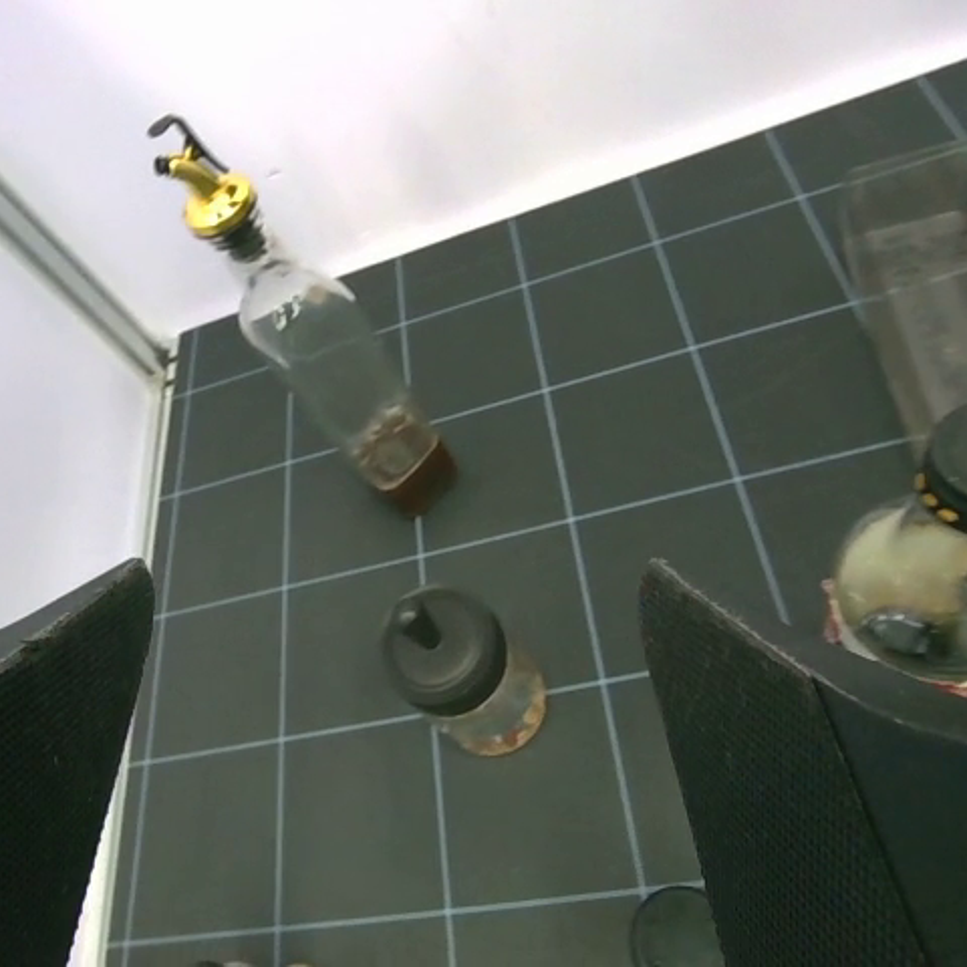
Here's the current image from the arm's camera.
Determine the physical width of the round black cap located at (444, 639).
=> 6.2 centimeters
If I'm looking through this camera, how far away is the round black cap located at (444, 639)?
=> 37.8 centimeters
